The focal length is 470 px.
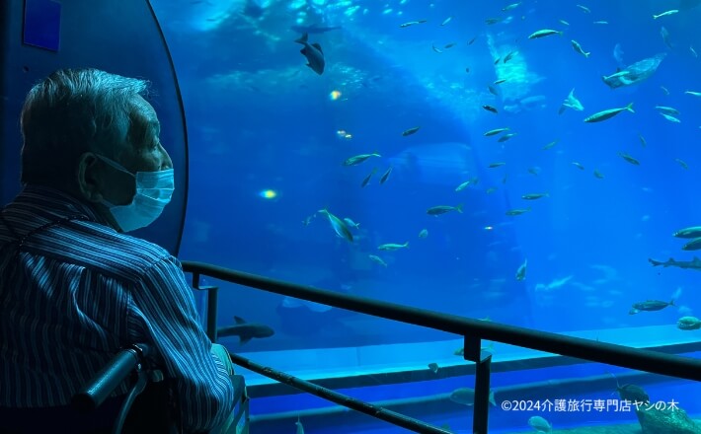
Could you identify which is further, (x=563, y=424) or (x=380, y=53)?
(x=380, y=53)

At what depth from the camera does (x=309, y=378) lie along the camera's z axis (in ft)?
27.1

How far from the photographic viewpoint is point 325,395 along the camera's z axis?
1.77 meters

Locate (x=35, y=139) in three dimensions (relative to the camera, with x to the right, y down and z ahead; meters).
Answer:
(-0.67, -0.17, 1.00)

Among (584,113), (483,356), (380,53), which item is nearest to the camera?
(483,356)

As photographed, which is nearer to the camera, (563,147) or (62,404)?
(62,404)

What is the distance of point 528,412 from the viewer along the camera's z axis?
31.2 ft

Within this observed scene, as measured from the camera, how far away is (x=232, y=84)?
1941 centimetres

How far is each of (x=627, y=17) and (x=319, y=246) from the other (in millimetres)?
21751

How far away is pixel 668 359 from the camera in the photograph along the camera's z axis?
3.17 feet

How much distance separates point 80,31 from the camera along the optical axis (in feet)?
7.57

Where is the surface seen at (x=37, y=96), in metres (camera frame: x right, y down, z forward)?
(-0.68, -0.26, 1.02)

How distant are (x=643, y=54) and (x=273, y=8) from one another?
2289 cm

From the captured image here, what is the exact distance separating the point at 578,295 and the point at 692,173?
45.4 feet

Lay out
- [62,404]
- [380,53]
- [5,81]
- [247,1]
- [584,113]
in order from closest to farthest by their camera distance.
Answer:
[62,404], [5,81], [247,1], [380,53], [584,113]

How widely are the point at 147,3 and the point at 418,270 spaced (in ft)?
74.1

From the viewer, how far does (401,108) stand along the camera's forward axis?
24.8 m

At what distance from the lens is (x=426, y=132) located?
2547 cm

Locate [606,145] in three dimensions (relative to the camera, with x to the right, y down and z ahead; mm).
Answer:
(18251, -5099, 33375)

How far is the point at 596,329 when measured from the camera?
83.7 ft

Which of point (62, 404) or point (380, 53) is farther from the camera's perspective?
point (380, 53)

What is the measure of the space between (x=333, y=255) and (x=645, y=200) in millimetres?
28692

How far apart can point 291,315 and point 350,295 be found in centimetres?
1719
